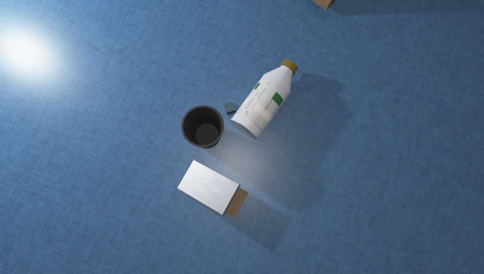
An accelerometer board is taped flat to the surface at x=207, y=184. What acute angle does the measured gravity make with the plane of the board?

68 deg

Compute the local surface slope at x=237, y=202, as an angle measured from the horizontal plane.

0 deg

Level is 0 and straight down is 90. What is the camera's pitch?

79 deg

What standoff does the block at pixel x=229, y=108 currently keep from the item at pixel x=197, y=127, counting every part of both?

1in

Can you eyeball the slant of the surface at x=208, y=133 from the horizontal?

0 deg

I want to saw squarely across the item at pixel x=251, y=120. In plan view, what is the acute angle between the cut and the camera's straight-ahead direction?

55 deg

